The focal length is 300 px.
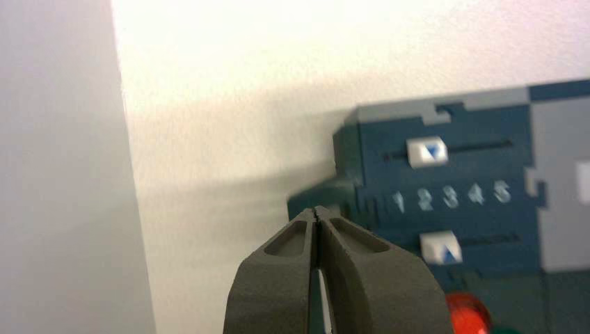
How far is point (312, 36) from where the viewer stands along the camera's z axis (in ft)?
0.861

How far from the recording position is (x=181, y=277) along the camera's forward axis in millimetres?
275

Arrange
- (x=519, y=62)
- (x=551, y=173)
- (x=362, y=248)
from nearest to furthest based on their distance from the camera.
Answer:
(x=362, y=248)
(x=551, y=173)
(x=519, y=62)

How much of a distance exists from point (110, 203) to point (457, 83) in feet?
1.068

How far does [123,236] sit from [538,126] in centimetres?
32.8

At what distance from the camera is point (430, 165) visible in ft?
0.577

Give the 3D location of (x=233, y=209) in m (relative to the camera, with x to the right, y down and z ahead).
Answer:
(-0.055, 0.036, 0.271)

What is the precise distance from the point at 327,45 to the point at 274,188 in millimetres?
134

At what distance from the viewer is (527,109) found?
0.173m

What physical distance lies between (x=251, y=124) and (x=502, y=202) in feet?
0.636

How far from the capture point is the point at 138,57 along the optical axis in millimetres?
270

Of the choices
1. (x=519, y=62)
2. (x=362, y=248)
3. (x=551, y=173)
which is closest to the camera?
(x=362, y=248)

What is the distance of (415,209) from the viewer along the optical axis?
17.7 centimetres

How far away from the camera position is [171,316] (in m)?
0.277

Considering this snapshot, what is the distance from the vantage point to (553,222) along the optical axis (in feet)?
0.571

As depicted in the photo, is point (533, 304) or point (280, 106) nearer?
point (533, 304)

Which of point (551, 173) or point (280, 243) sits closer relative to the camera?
point (280, 243)

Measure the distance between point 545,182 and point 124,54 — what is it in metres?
0.335

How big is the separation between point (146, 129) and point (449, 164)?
247mm

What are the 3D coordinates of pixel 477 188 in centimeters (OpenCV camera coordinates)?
(10.7, 1.1, 17.5)

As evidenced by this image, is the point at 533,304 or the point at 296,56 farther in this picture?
the point at 296,56

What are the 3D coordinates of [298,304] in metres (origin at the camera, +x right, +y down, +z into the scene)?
(0.001, 0.031, 0.069)

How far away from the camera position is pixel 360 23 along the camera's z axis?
260 millimetres
